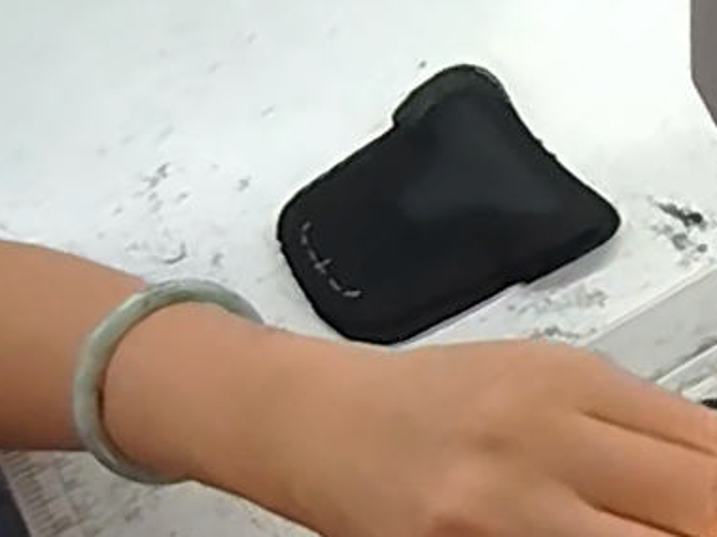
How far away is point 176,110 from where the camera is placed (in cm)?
50.3

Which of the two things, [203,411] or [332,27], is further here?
[332,27]

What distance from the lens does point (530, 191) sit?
0.463m

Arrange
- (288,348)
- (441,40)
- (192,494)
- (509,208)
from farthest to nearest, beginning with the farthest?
(441,40) → (509,208) → (192,494) → (288,348)

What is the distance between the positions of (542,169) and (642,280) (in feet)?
0.213

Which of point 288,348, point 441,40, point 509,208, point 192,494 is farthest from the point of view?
point 441,40

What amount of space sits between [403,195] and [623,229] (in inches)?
3.83

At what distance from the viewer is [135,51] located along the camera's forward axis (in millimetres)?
516

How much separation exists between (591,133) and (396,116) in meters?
0.092

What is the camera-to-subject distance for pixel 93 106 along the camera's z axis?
50.2cm

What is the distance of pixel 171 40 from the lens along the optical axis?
1.702ft

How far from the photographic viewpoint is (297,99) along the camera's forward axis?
0.503 metres

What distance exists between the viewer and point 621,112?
20.23 inches

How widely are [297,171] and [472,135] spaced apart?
7.9 cm

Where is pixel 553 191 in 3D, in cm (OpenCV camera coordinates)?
(8.3, -3.3, 46.1)

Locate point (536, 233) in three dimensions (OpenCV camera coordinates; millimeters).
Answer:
(75, -15, 456)

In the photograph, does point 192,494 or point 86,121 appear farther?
point 86,121

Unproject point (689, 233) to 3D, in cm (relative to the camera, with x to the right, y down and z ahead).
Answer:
(14.6, -1.5, 47.1)

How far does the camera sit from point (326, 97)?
500mm

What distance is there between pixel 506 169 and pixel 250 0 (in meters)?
0.152

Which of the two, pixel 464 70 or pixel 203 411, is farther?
pixel 464 70

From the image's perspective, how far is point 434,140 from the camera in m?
0.483

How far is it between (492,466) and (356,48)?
0.346 m
